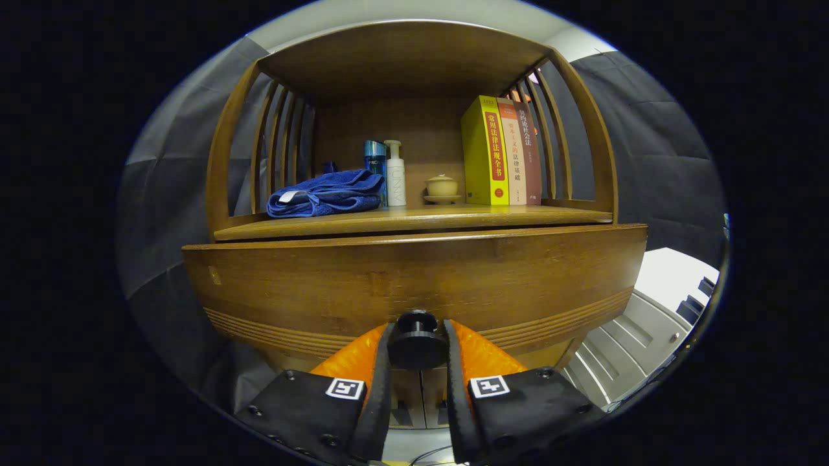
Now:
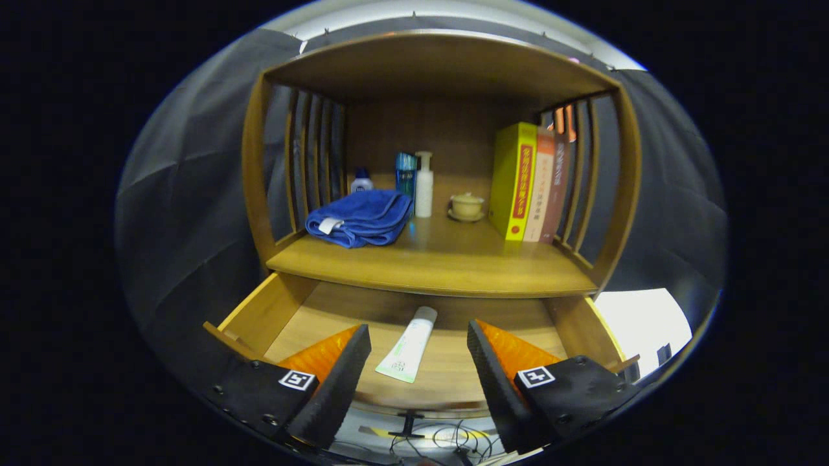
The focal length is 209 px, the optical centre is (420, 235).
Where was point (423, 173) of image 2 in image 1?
[393, 160]
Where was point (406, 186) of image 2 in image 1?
[376, 169]
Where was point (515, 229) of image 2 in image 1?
[499, 192]
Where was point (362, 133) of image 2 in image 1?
[331, 132]
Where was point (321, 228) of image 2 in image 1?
[282, 199]
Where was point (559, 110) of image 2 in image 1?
[514, 89]
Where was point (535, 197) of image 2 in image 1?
[510, 157]
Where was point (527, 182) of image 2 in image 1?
[499, 145]
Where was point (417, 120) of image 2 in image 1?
[383, 116]
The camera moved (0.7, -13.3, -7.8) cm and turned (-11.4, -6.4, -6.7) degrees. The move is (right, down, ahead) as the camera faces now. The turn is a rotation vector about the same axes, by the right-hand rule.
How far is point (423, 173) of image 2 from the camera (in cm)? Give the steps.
Same point in image 1: (393, 160)
Lens distortion: too large to triangulate
Depth by eye ≈ 51.9 cm
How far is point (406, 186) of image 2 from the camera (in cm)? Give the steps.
Same point in image 1: (376, 169)
Lens distortion: too large to triangulate
Depth by eye ≈ 53.4 cm
